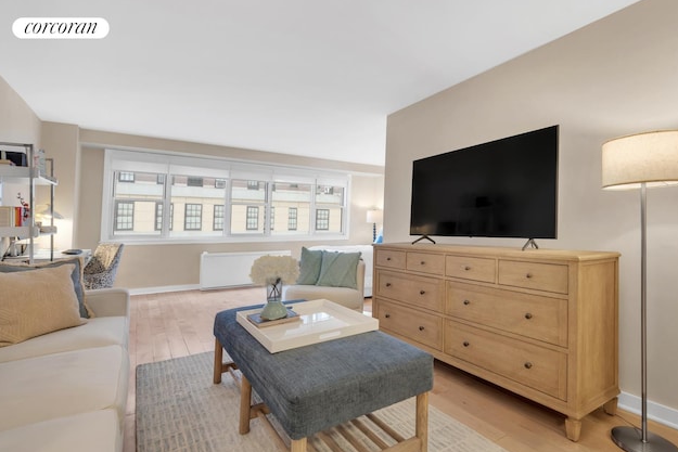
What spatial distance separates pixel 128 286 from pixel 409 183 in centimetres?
446

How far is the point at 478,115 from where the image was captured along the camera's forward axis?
108 inches

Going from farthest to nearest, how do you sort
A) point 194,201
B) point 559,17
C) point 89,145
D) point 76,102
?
point 194,201 > point 89,145 > point 76,102 > point 559,17

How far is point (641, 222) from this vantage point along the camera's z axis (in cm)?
165

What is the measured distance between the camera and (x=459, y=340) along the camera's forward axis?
7.20 ft

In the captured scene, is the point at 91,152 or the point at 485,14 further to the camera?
the point at 91,152

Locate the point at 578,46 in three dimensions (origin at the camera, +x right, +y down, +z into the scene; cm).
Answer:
(161, -121, 214)

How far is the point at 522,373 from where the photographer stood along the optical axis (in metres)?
1.85

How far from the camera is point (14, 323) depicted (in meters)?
1.62

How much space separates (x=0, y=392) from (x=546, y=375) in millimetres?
2498

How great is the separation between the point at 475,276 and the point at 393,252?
807 millimetres

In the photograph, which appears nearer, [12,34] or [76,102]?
[12,34]

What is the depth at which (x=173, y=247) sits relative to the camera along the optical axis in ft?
16.8

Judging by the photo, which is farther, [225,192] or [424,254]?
[225,192]

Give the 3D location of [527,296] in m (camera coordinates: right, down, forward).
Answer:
(1.09, 0.41, 1.84)

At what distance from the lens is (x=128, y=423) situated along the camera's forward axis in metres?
1.73

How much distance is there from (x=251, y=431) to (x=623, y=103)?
290 cm

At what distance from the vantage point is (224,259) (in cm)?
527

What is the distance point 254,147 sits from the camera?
17.7 feet

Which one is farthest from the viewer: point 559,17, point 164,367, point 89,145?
point 89,145

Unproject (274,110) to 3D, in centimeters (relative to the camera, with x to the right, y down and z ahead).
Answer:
(-74, -133, 364)

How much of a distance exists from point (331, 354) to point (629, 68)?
242cm

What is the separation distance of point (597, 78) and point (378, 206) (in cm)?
529
